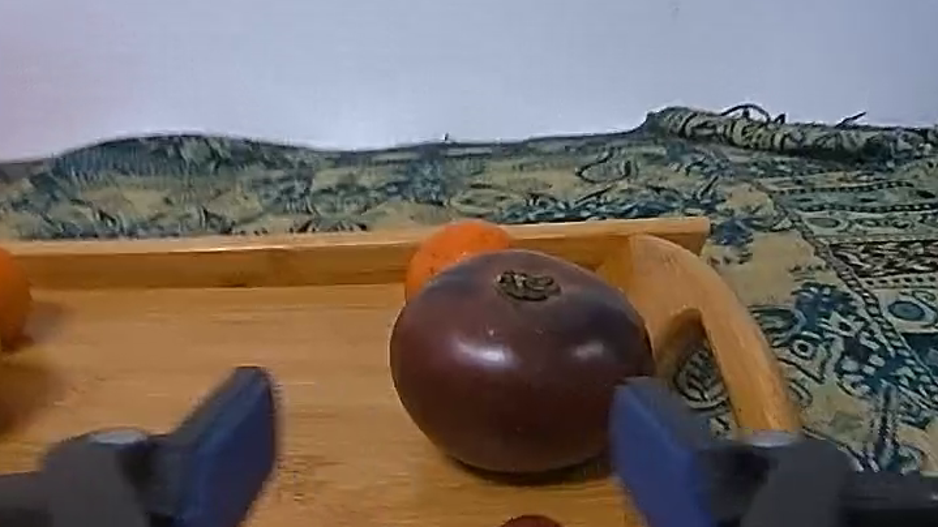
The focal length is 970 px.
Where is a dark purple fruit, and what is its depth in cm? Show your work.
Position in the image: (514, 350)
Opposite edges: (454, 458), (574, 264)
Span in pixels = sqrt((574 - 454)**2 + (458 - 264)**2) = 228 px
Physical span ~ 5.7 cm
Depth = focal length * physical span / span in pixels = 970 * 5.7 / 228 = 24.2 cm
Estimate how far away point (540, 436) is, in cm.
21.9
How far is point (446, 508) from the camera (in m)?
0.222
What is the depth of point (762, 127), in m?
0.556
